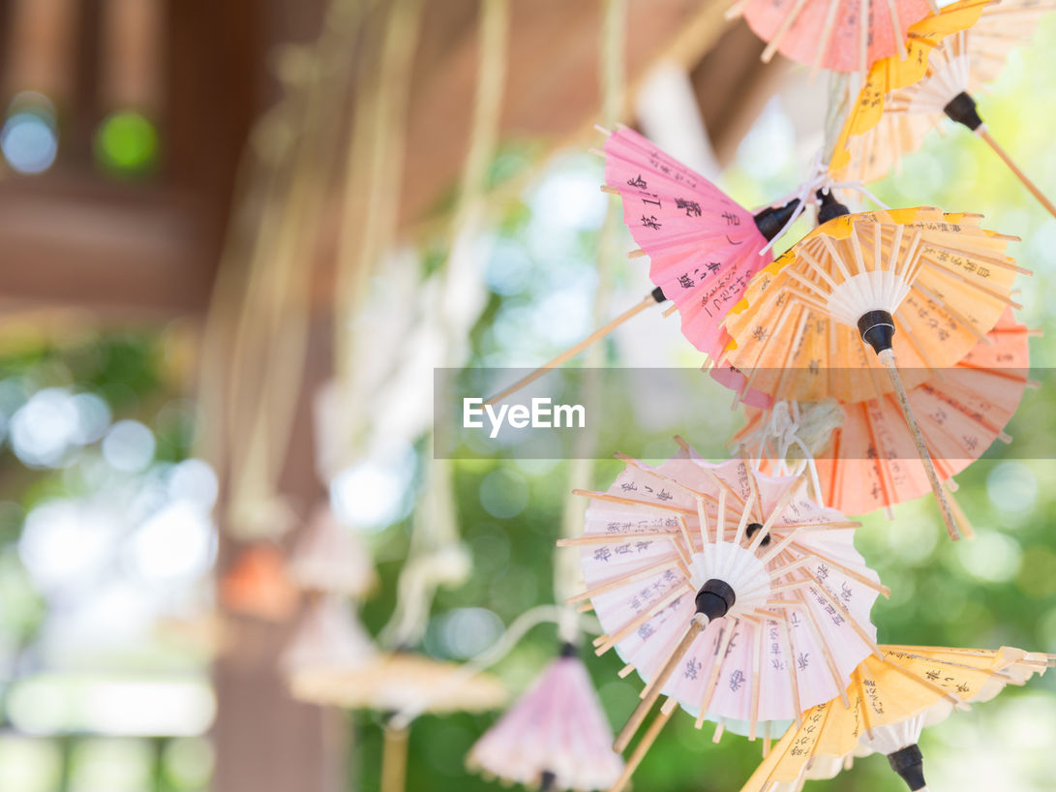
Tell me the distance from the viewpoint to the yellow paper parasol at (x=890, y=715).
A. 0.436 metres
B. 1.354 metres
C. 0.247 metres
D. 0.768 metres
A.
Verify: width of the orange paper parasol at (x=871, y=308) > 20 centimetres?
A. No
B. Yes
A.
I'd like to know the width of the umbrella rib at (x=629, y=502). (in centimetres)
0.2 centimetres.
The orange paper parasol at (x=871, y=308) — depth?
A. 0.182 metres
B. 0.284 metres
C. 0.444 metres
C.
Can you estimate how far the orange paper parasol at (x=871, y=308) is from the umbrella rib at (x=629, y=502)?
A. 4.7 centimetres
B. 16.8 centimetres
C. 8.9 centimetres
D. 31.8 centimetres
C.
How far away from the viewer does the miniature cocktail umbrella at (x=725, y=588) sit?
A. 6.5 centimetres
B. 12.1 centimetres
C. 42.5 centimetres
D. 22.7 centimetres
C.
